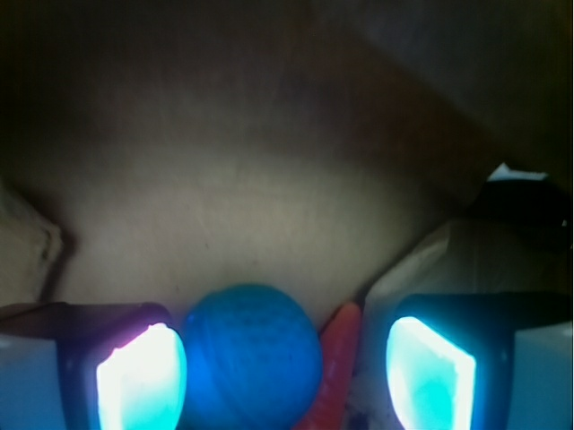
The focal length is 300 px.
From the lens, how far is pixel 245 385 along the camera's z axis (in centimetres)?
6.2

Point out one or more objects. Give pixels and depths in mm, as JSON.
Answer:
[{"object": "blue ball", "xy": [251, 356], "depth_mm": 63}]

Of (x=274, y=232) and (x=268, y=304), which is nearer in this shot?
(x=268, y=304)

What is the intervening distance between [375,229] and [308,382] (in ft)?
0.19

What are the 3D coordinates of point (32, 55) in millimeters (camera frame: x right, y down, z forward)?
(-64, -44, 71)

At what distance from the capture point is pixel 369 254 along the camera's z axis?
103mm

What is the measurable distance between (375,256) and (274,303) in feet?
0.16

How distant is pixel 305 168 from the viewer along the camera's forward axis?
98mm

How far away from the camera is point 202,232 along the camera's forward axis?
95 millimetres

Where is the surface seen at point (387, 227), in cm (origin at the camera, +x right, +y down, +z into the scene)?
(4.0, 0.3, 10.4)

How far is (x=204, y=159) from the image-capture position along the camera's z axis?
0.09 m

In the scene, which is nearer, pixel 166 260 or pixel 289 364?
pixel 289 364

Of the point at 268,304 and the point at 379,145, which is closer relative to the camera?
the point at 268,304

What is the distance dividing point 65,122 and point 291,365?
9.3 centimetres

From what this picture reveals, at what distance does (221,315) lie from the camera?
0.221ft

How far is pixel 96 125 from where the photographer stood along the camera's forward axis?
0.284ft

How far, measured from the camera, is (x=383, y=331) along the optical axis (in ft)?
0.31
